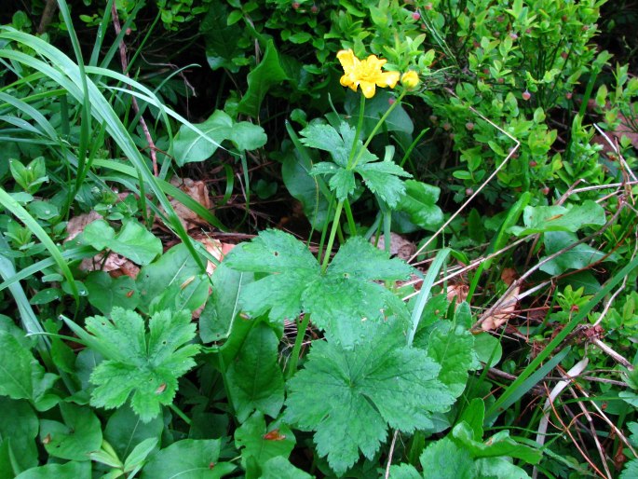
true length of the palmate green leaf seen at <319, 290> (m) = 0.094
the palmate green leaf seen at <319, 290> or the brown twig seen at <133, 99> in front = palmate green leaf
the yellow flower seen at <365, 73> len (m) = 0.032
the green flower stem seen at <377, 128> actual length (m) = 0.051
the green flower stem seen at <377, 128> grasp width (m) = 0.003
proximity winner the green flower stem seen at <377, 128> vs the thin stick seen at <479, 187> = green flower stem
